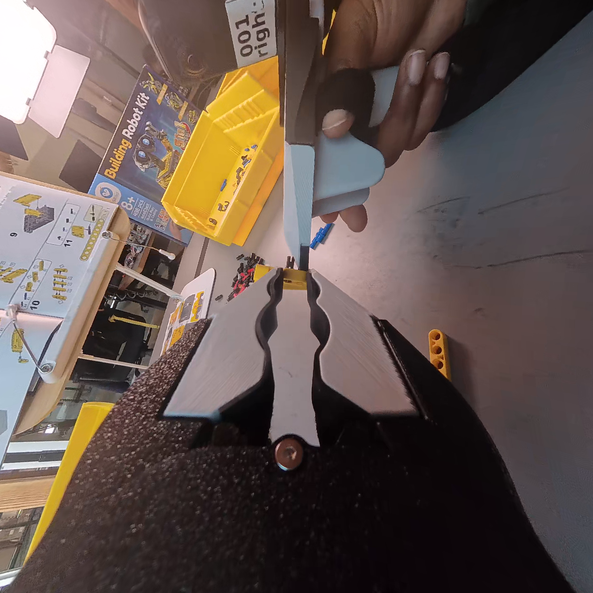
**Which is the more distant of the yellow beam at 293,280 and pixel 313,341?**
Pixel 313,341 is farther.

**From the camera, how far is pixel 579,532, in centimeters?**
Roughly 9.3 centimeters from the viewpoint.

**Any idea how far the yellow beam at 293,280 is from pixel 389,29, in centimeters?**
Approximately 14.3 centimeters.

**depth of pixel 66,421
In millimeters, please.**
Approximately 3455 millimeters.

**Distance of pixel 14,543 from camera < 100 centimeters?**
Nope.

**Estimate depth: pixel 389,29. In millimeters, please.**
Maybe 132 millimeters.

